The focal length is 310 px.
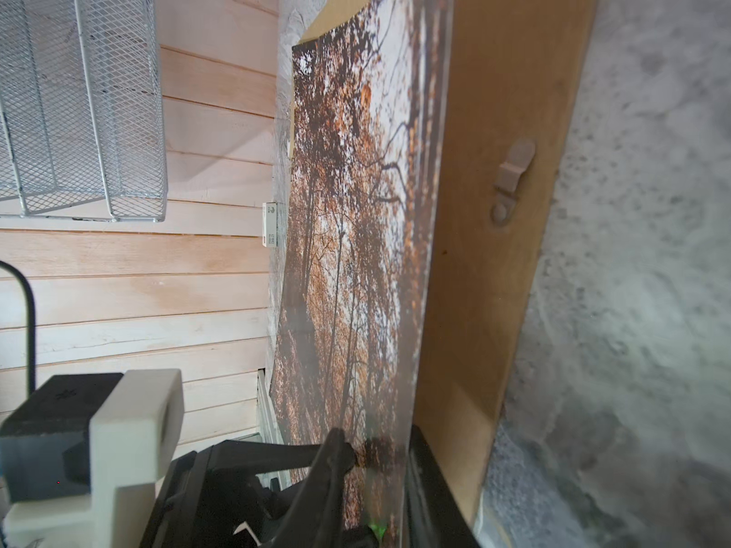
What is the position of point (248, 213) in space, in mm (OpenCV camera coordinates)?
(-199, -97, 525)

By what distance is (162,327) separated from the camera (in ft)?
1.78

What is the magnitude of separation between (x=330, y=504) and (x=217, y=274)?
54.0 centimetres

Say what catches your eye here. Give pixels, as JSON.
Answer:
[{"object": "brown backing board", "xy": [486, 265]}]

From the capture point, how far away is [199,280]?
53.6cm

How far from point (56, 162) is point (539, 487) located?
0.53 metres

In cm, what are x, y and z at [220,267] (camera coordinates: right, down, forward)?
(-25.3, -1.2, 54.1)

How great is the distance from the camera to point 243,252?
549mm

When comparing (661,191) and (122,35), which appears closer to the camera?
(661,191)

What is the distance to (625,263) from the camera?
0.06 metres

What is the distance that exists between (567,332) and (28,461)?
0.509 ft

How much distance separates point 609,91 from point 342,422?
174mm

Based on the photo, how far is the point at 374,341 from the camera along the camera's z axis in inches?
5.15

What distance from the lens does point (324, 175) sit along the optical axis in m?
0.19

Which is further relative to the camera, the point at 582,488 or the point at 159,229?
the point at 159,229

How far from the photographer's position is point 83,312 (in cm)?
48.5

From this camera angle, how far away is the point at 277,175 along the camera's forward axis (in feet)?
1.34

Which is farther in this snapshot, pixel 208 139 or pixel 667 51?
pixel 208 139
